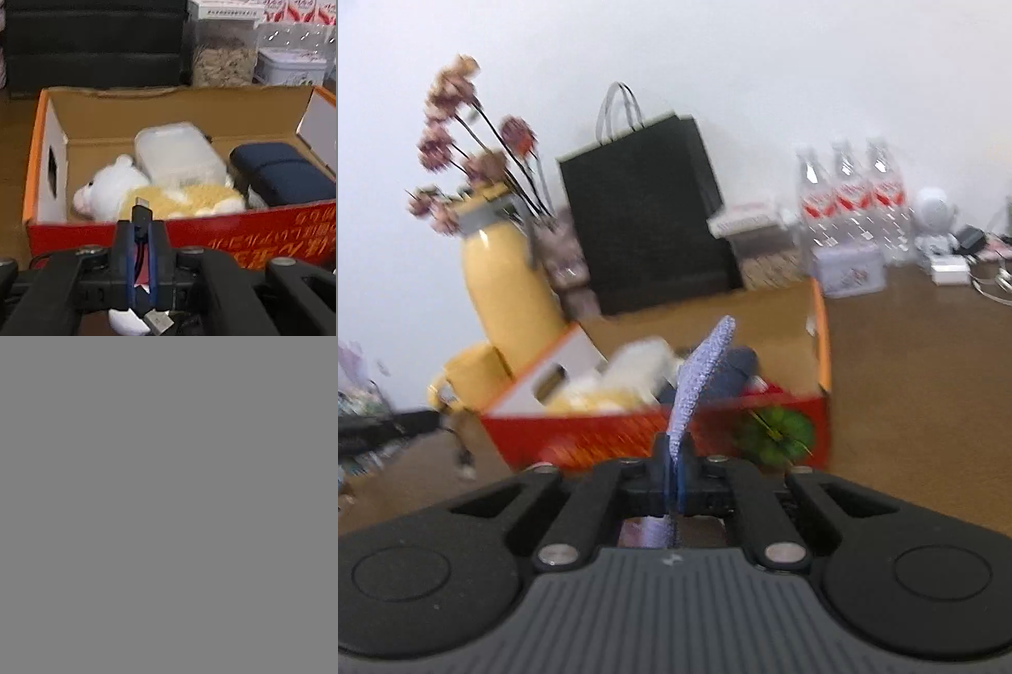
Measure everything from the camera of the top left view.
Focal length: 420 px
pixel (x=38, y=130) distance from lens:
347 mm
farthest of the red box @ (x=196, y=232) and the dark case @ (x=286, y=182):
the dark case
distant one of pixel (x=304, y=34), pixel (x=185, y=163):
pixel (x=304, y=34)
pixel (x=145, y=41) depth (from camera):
584 mm
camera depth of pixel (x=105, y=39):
575 mm
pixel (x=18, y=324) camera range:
68 mm
